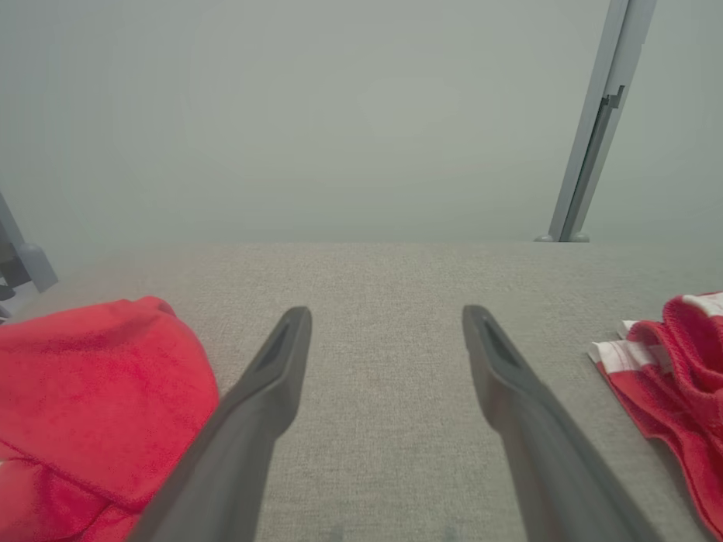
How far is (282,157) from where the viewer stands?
648 millimetres

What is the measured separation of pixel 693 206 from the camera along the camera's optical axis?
0.684 m

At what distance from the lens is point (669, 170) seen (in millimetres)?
652

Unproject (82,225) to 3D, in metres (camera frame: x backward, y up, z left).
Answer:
(-0.709, 0.080, 0.494)

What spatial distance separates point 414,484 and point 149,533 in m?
0.153

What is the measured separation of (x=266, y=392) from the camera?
7.6 centimetres

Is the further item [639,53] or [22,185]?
[22,185]

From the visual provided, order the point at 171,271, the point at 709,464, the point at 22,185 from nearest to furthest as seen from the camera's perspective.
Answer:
the point at 709,464 < the point at 171,271 < the point at 22,185

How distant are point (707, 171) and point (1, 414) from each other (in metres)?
0.968

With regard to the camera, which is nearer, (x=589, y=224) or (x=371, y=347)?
(x=371, y=347)

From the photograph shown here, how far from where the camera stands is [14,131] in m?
0.624

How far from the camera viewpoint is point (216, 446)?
0.065 meters

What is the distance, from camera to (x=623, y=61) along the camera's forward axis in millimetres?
574

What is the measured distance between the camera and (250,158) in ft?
2.131

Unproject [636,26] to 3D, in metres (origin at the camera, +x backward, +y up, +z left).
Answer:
(-0.548, 0.374, -0.417)

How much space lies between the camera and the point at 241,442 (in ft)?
0.219

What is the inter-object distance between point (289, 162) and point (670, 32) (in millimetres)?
631

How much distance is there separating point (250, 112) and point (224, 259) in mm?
318

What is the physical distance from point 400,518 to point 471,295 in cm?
19.1

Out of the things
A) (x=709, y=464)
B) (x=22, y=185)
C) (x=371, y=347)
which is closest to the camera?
(x=709, y=464)

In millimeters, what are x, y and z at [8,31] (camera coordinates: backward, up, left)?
(-554, 335, 492)

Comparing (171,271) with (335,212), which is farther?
(335,212)

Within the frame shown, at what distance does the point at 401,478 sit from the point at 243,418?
0.458 ft
